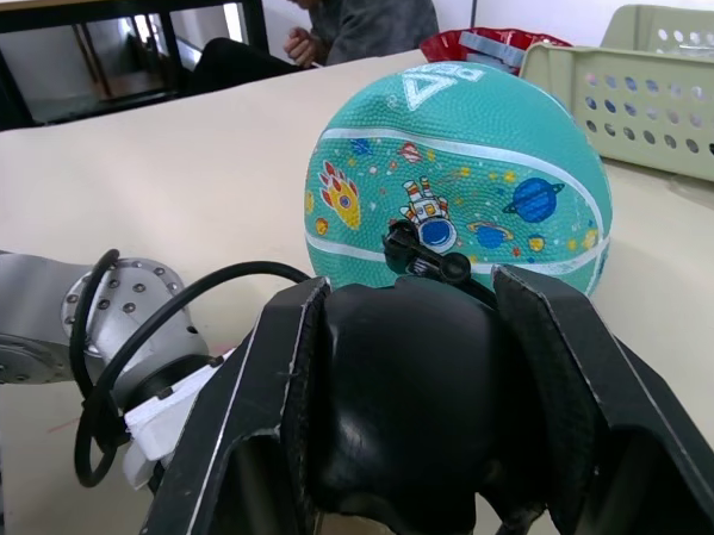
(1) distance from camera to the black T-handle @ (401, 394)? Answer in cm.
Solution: The black T-handle @ (401, 394) sits about 7.0 cm away.
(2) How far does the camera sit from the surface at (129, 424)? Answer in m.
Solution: I'd estimate 0.198 m.
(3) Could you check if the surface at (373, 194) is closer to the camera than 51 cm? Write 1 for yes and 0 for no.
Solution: 1
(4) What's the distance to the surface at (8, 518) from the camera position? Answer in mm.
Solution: Depth: 233 mm.
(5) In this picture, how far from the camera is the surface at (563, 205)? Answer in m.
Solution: The depth is 0.208 m.
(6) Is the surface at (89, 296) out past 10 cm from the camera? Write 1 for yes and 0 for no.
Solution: 1
